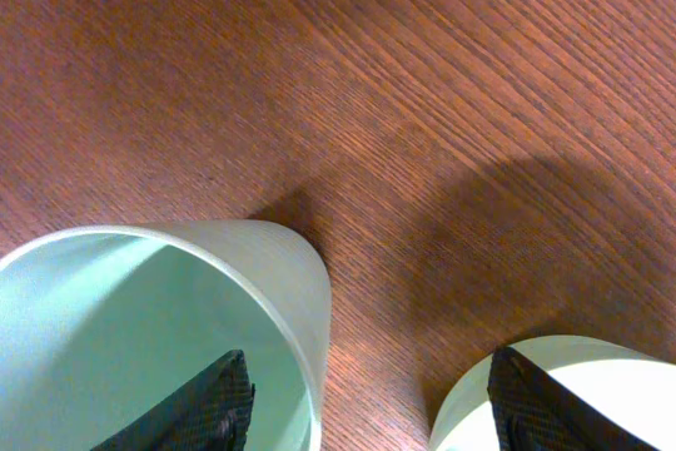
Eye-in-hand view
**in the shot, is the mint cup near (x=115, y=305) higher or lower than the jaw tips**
higher

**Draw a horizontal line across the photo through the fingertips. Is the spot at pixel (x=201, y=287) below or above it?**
above

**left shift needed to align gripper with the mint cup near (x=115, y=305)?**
yes

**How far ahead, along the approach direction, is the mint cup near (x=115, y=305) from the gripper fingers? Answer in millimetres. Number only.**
31

